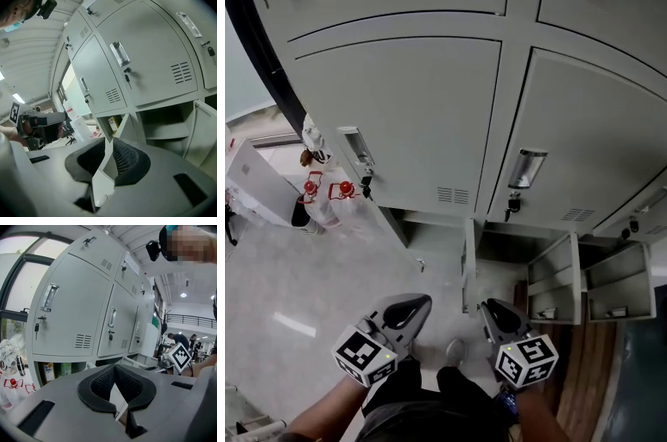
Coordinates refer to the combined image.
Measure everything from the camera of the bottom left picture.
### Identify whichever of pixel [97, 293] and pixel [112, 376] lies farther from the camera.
Pixel [97, 293].

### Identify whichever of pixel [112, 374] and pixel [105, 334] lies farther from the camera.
Pixel [105, 334].

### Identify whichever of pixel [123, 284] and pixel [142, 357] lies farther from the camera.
Pixel [142, 357].

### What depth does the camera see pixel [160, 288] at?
307.3 centimeters.

